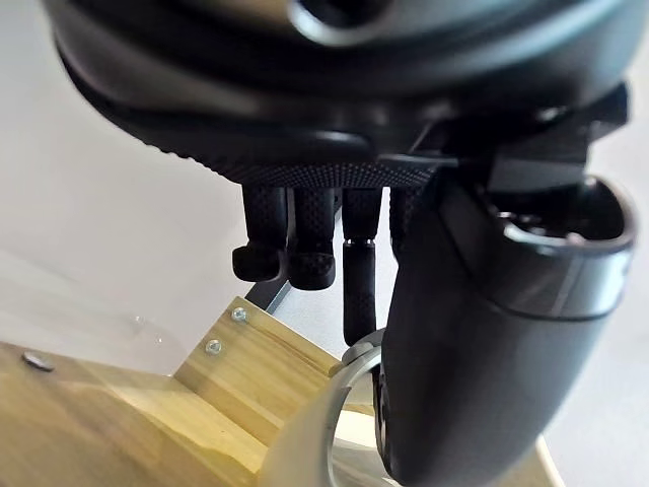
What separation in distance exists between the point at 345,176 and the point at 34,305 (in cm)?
26.5

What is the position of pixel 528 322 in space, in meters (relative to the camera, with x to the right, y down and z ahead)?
(0.027, 0.009, 0.042)

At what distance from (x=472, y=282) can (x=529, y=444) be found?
0.142 ft

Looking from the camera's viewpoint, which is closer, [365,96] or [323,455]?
[365,96]

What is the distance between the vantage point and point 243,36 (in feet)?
0.133

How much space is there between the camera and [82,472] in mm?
94

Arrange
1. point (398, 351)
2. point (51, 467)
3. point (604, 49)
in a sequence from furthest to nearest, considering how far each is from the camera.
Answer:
point (51, 467) → point (398, 351) → point (604, 49)

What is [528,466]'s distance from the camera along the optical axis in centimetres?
14.9

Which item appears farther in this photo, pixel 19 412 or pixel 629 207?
pixel 19 412

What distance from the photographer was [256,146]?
0.190 ft

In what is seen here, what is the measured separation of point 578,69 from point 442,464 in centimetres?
7.4

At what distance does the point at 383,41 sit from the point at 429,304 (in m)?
0.040

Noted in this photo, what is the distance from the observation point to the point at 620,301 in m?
0.311

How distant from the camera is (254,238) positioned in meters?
0.120

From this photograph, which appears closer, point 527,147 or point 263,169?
point 527,147

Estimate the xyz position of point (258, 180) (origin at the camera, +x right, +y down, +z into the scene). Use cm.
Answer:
(-2.0, -2.0, 7.5)

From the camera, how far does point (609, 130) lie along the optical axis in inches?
1.95

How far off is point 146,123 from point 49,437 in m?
0.112

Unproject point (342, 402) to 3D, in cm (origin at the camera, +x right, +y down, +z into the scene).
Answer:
(0.1, 4.6, 9.7)

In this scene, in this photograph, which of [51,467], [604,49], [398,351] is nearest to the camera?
[604,49]

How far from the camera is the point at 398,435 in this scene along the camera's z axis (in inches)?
2.70

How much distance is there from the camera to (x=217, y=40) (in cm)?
4.1

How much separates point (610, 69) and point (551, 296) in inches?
1.41
